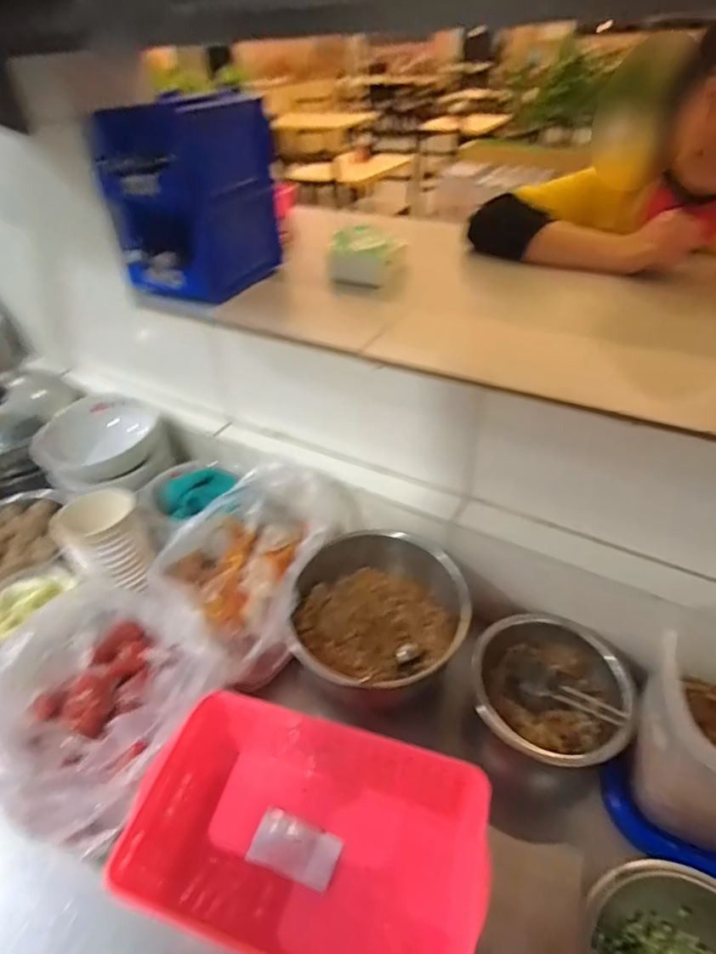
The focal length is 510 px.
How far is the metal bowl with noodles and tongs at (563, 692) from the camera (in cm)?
59.4
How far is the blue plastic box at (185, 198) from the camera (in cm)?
74.1
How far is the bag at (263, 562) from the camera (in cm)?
66.3
